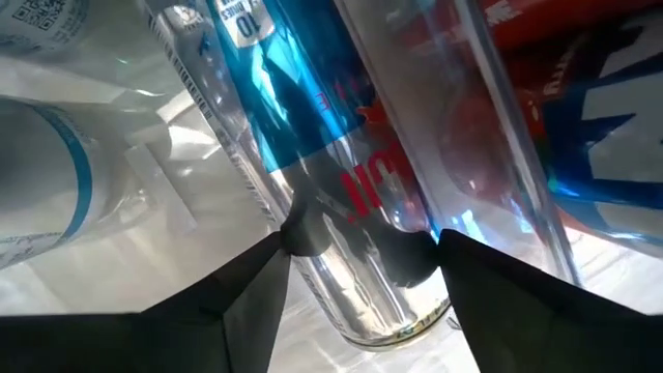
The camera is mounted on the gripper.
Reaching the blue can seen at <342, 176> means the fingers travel zero inches left, one inch up and zero inches back.
